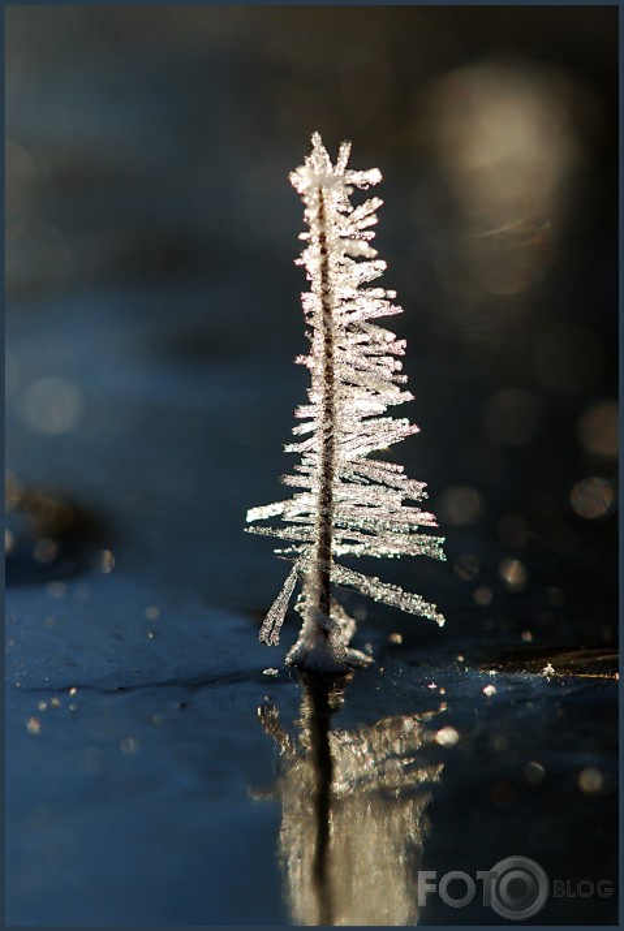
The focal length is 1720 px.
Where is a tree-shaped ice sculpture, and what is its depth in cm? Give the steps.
Location: (344, 426)
Endpoints: (340, 668), (344, 145)
Size in pixels = √((344 - 340)² + (668 - 145)²) = 523 px
Physical size ≈ 4.9 cm
Distance from the camera = focal length × physical size / size in pixels = 1720 × 4.9 / 523 = 16.1 cm
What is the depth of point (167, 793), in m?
0.144
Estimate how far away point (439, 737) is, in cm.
15.2
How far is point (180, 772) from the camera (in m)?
0.147
